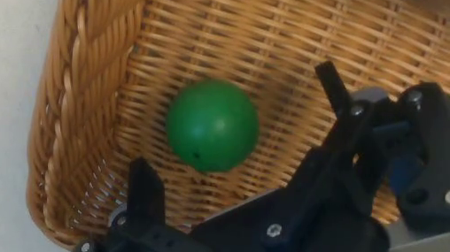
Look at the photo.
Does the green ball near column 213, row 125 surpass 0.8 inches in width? Yes.
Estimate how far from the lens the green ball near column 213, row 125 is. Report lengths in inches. That's 9.7 inches.
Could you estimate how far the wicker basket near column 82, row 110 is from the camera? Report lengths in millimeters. It's 243 millimeters away.
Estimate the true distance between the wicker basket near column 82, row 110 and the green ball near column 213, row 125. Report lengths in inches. Straight line: 2.4 inches.
